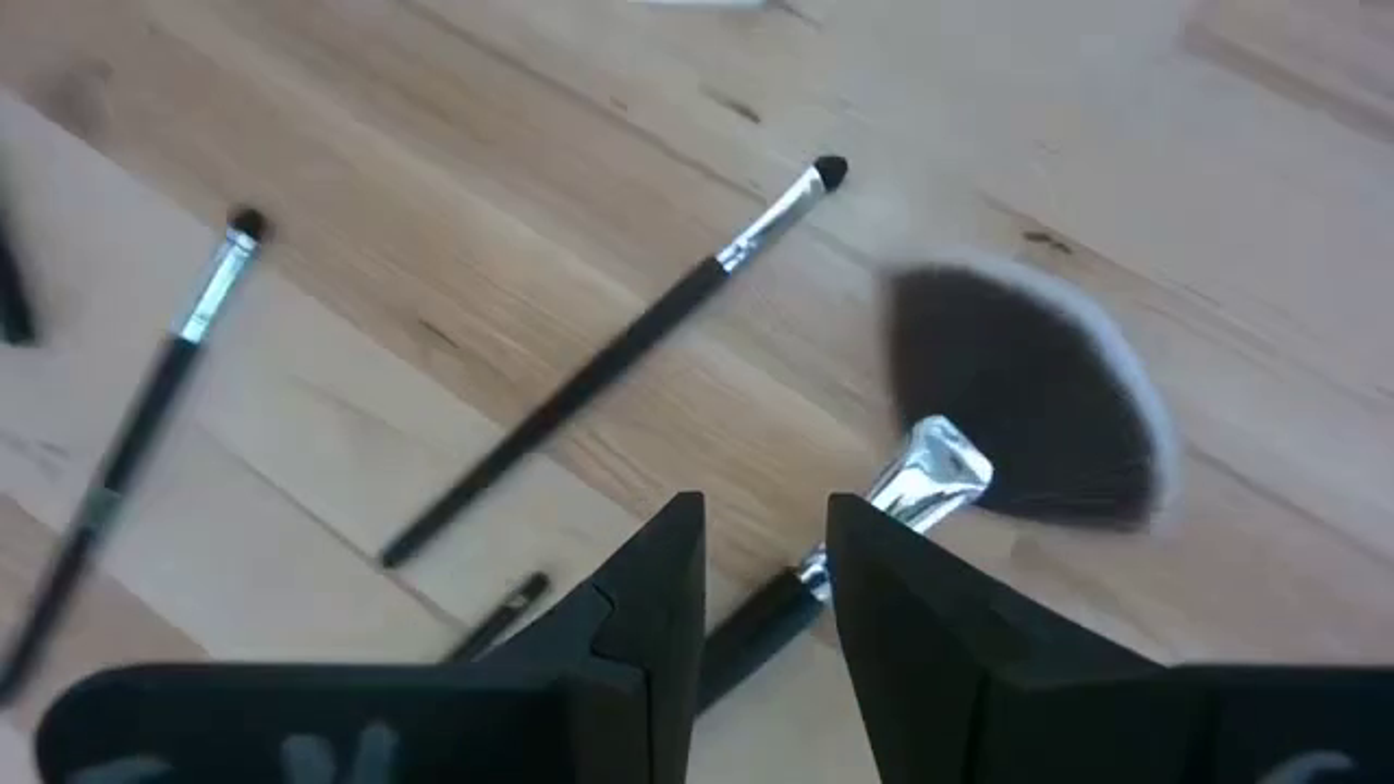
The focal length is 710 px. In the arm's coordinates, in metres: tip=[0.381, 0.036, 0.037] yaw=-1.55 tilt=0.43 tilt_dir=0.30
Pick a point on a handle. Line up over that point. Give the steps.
Handle: at (780, 610)
Where the gripper would land: (774, 487)
Gap right in the picture ≈ 0.001 m
Gap up in the picture ≈ -0.026 m
Picture right, in the arm's axes = (cos(yaw), sin(yaw)) = (cos(-1.55), sin(-1.55)) = (0.021, -1.000)
Picture up, in the arm's axes = (-sin(yaw), cos(yaw)) = (1.000, 0.021)
Move = gap right · picture right + gap up · picture up = 0.001 · (0.021, -1.000) + (-0.026) · (1.000, 0.021) = (-0.026, -0.002) m
Goal = tip + move = (0.381, 0.036) + (-0.026, -0.002) = (0.355, 0.034) m
Length of the move = √((-0.026)² + (-0.002)²) = 0.026 m
Lined up before the move (within 0.02 m)? 0.026 ≥ 0.02, so no
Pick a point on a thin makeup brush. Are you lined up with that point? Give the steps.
Thin makeup brush: at (234, 253)
Where the gripper would land: (774, 487)
Gap right in the picture ≈ -0.138 m
Gap up in the picture ≈ 0.058 m
Picture right, in the arm's axes = (cos(yaw), sin(yaw)) = (cos(-1.55), sin(-1.55)) = (0.021, -1.000)
Picture up, in the arm's axes = (-sin(yaw), cos(yaw)) = (1.000, 0.021)
Move = gap right · picture right + gap up · picture up = -0.138 · (0.021, -1.000) + 0.058 · (1.000, 0.021) = (0.055, 0.139) m
Goal = tip + move = (0.381, 0.036) + (0.055, 0.139) = (0.436, 0.175) m
Length of the move = √(0.055² + 0.139²) = 0.149 m
Lined up (within 0.02 m)? 0.149 ≥ 0.02, so no
